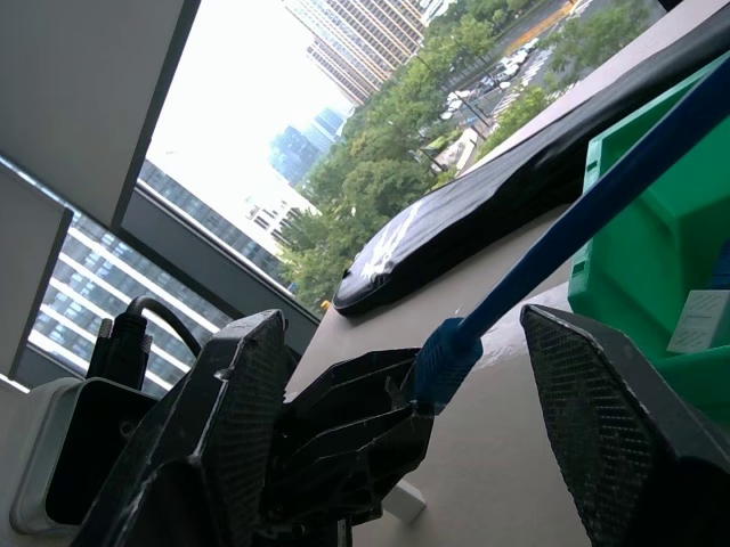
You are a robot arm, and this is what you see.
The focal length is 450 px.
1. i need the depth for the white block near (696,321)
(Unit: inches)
8.4 inches
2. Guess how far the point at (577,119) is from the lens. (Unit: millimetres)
437 millimetres
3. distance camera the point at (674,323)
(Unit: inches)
9.1 inches
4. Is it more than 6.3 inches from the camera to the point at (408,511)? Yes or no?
yes
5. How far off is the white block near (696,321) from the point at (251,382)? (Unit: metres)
0.224 metres
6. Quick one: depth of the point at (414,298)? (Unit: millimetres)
576 millimetres
